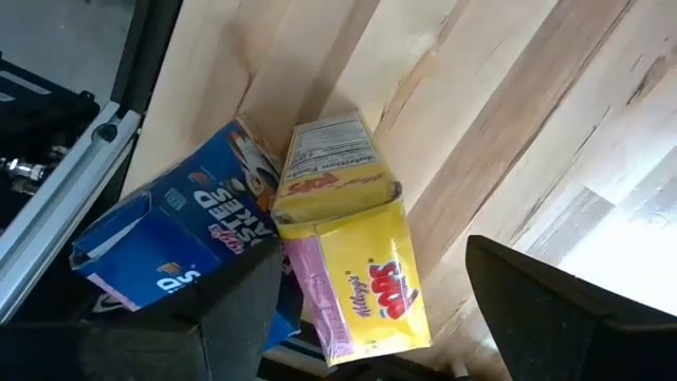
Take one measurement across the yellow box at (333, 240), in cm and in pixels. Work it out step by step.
Actual size ≈ 3.7 cm
Opposite edges: (287, 250), (407, 226)
Apparent size = √((407 − 287)² + (250 − 226)²) = 122 px
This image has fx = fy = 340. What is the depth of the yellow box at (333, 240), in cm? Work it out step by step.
Distance from the camera = focal length × actual size ÷ apparent size = 340 × 3.7 ÷ 122 = 10.3 cm
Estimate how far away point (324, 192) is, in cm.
10.6
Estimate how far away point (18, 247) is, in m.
0.17
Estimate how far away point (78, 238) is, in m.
0.11
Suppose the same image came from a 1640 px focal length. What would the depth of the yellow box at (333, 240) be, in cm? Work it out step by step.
Distance from the camera = focal length × actual size ÷ apparent size = 1640 × 3.7 ÷ 122 = 49.7 cm
